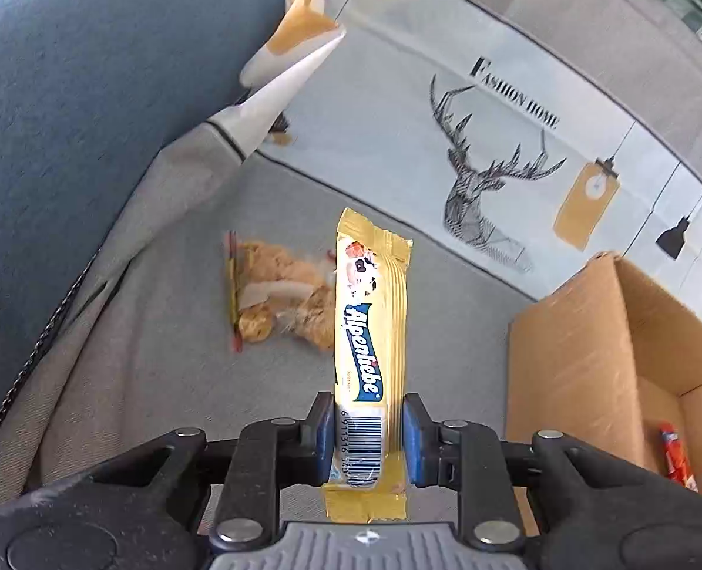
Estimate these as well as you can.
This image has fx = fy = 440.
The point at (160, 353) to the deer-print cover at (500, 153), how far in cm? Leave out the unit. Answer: 43.1
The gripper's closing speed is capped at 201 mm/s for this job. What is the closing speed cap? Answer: 201 mm/s
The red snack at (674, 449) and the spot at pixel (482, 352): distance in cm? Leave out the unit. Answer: 24.7
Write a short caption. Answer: A gripper holds a yellow Alpenliebe packet above a grey surface beside printed fabric.
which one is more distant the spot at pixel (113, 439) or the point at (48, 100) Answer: spot at pixel (113, 439)
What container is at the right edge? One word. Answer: Box
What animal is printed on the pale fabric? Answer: A deer with antlers
